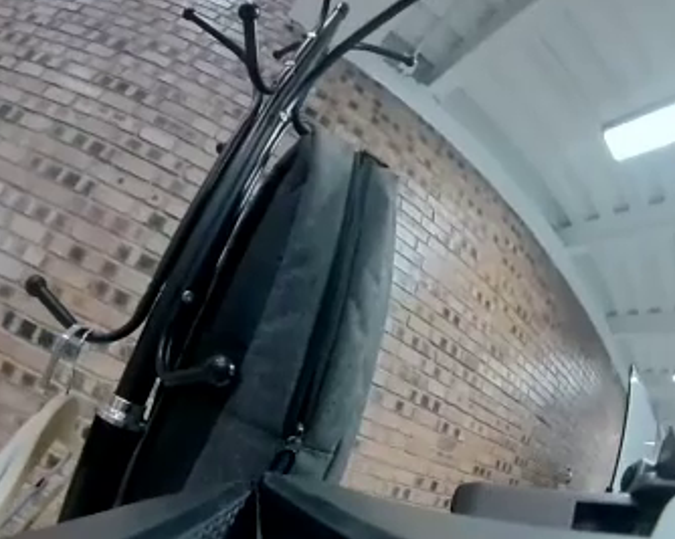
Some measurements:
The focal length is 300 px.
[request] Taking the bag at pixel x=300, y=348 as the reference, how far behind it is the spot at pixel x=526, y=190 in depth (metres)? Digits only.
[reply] 1.93
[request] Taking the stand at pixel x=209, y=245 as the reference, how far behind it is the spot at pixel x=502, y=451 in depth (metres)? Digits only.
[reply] 1.16
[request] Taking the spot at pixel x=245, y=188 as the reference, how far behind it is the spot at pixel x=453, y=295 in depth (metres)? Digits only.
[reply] 1.06
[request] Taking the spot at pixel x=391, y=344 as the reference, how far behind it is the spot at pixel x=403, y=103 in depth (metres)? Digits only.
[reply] 0.38
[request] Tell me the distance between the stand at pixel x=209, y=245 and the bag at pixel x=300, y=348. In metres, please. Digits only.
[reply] 0.16
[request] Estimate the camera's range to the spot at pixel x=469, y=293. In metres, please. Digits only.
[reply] 1.46
